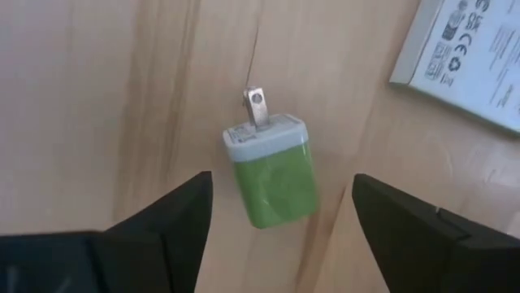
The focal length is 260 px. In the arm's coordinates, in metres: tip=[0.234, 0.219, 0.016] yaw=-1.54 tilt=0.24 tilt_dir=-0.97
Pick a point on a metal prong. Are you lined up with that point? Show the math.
Metal prong: at (253, 93)
Going straight down, the gripper lands at: (284, 191)
Gap right in the image ≈ -0.010 m
Gap up in the image ≈ 0.039 m
Image right, in the arm's axes = (cos(yaw), sin(yaw)) = (cos(-1.54), sin(-1.54)) = (0.031, -1.000)
Image up, in the arm's axes = (-sin(yaw), cos(yaw)) = (1.000, 0.031)
Move = gap right × image right + gap up × image up = -0.010 × (0.031, -1.000) + 0.039 × (1.000, 0.031) = (0.039, 0.011) m
Goal = tip + move = (0.234, 0.219) + (0.039, 0.011) = (0.273, 0.230) m
Distance to move = √(0.039² + 0.011²) = 0.041 m
Lined up (within 0.02 m)? 0.041 ≥ 0.02, so no
